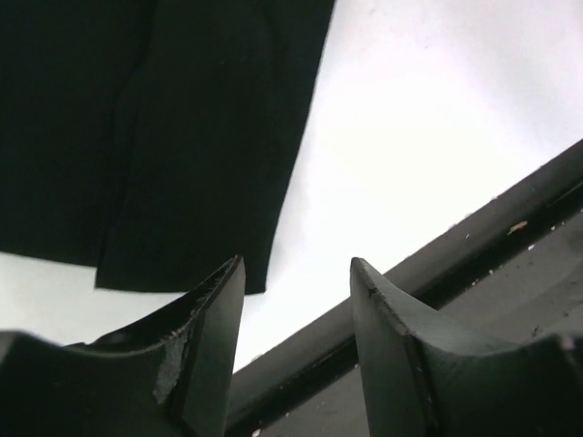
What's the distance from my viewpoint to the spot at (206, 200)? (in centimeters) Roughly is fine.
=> around 20 cm
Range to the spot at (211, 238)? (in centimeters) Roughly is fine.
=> around 20 cm
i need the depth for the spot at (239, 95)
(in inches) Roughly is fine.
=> around 7 in
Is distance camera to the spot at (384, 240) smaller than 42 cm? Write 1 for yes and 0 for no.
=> 1
